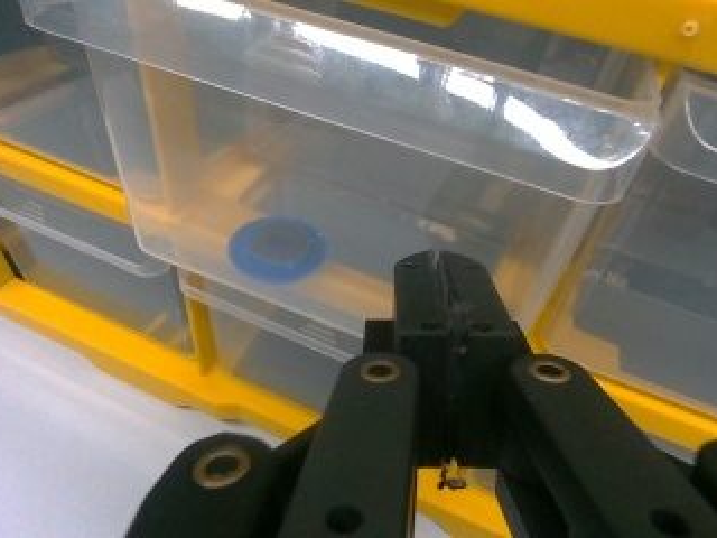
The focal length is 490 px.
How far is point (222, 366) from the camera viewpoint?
229mm

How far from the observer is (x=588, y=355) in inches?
5.25

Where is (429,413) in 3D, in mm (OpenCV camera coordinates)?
(12, 24, 81)

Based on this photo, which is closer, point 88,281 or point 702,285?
point 702,285

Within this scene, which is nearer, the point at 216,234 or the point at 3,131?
the point at 216,234

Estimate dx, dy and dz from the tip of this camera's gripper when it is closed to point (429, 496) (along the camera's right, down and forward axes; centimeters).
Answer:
(1.4, 8.7, 9.0)

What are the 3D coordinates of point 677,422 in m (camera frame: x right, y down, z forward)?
(0.088, 0.043, 0.129)

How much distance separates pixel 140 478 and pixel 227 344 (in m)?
0.073

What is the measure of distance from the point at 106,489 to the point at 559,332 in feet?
0.656

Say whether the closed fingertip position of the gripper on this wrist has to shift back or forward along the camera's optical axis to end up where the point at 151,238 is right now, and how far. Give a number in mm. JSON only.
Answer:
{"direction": "forward", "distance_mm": 59}

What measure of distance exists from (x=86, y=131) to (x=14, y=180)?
0.044m

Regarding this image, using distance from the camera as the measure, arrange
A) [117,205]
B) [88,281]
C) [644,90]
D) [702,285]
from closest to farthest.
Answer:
1. [644,90]
2. [702,285]
3. [117,205]
4. [88,281]

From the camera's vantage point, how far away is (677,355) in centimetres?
12.3

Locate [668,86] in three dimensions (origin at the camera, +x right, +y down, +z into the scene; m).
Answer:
(0.058, -0.034, 0.087)

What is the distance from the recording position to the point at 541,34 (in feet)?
0.301

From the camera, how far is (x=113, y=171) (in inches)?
6.83

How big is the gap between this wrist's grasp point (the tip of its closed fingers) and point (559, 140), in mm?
45

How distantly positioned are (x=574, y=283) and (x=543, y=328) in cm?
2.6

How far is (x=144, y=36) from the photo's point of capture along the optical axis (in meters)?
0.121

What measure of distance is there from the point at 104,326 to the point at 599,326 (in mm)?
224

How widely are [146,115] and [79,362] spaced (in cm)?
16.5

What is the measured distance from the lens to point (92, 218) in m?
0.185

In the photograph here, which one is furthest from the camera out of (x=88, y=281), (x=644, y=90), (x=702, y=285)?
(x=88, y=281)

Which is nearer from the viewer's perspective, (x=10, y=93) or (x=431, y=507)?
(x=10, y=93)

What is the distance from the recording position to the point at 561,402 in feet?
0.215

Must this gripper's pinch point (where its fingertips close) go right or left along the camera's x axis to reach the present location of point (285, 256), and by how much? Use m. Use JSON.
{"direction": "left", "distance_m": 0.038}

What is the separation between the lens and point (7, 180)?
0.195 metres
